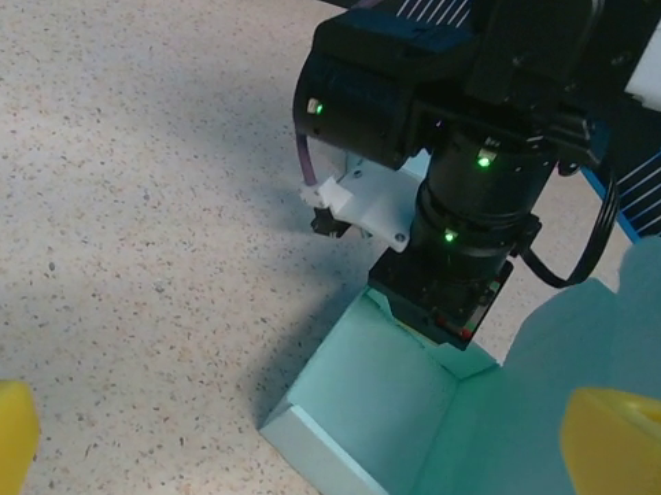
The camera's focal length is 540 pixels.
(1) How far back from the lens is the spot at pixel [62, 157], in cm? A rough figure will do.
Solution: It's roughly 35cm from the lens.
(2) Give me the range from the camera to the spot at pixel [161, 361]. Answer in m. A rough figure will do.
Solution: Estimated at 0.31m.
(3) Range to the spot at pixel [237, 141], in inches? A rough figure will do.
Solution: Roughly 18in.
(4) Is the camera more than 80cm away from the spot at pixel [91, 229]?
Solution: no
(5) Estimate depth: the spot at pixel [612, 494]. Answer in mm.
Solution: I'd say 86mm.
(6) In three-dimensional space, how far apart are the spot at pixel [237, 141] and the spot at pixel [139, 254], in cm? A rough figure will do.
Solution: I get 15cm.
